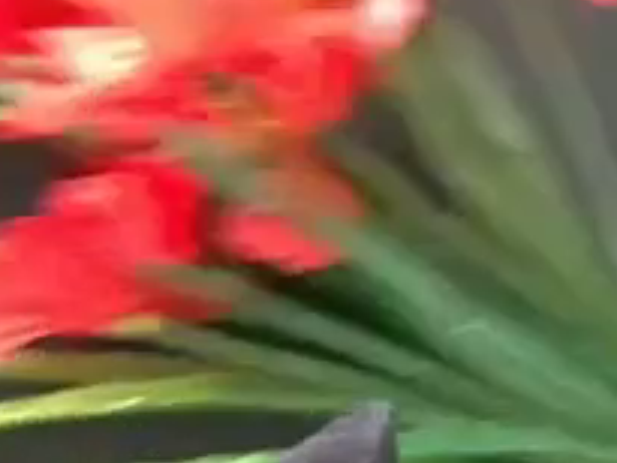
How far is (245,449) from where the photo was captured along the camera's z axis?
15.1 cm

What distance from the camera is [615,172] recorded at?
0.546ft

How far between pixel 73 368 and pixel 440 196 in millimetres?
60

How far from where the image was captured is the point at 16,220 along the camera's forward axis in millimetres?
146

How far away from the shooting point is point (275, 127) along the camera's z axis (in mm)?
128

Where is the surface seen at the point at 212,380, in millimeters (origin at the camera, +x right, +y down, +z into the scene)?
(-13, 22, 145)

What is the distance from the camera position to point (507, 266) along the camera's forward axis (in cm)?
15.2

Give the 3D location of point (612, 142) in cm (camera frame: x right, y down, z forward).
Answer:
(5.3, -1.6, 16.6)

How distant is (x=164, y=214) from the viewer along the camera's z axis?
130 mm

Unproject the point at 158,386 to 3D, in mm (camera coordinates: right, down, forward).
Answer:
(-21, 22, 144)

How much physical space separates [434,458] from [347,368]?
20mm

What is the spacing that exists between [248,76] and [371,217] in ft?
0.10

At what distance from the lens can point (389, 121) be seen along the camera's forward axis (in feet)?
0.50

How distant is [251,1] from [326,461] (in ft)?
0.20

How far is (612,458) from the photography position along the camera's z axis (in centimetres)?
15.1

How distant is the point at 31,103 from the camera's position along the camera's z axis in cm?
12.4

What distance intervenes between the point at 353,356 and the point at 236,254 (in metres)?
0.02
